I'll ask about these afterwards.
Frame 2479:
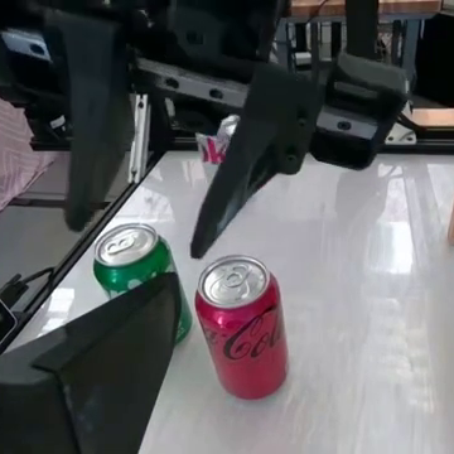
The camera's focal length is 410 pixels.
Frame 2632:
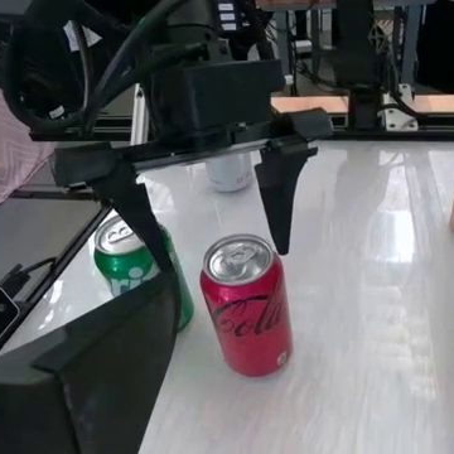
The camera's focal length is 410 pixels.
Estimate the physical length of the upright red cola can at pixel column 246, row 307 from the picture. 12.2 cm
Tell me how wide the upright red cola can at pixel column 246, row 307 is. 5.9 cm
